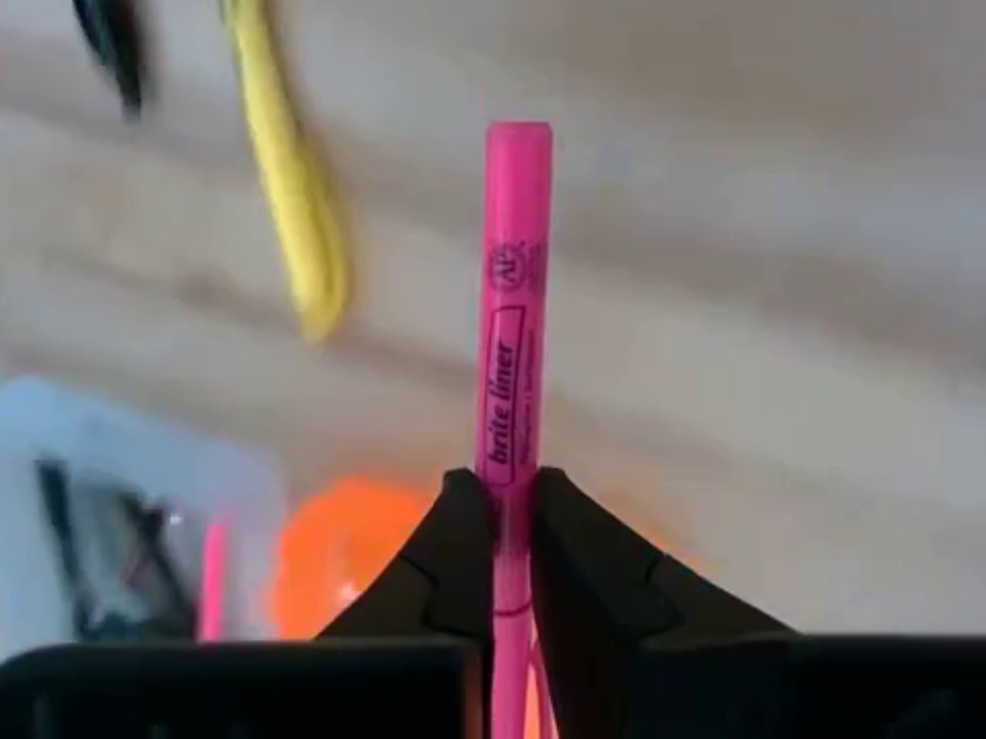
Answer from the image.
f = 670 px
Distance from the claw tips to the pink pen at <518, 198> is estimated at 4.8cm.
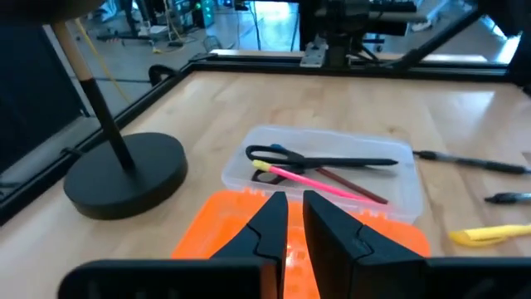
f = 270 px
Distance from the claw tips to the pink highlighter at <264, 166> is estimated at 24.0cm.
